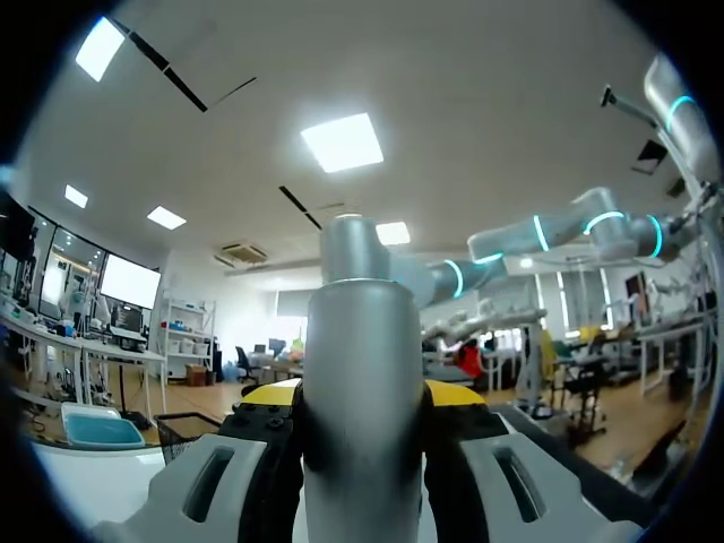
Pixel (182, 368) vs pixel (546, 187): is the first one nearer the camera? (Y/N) N
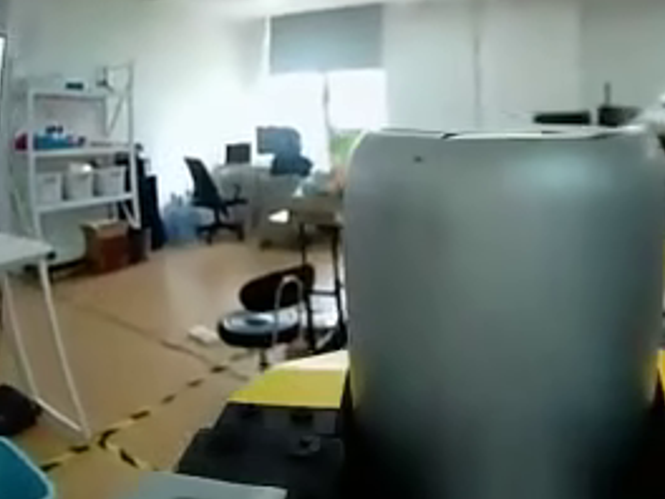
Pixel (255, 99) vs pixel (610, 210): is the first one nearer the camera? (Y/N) N
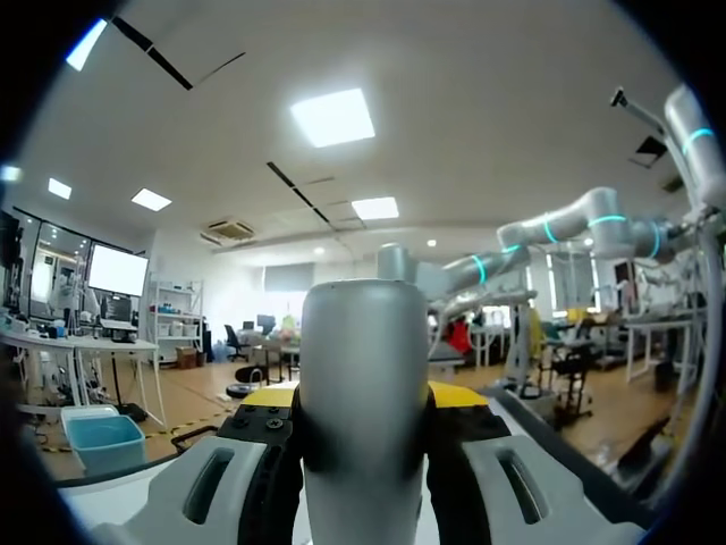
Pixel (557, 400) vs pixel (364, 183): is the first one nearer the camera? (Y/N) Y
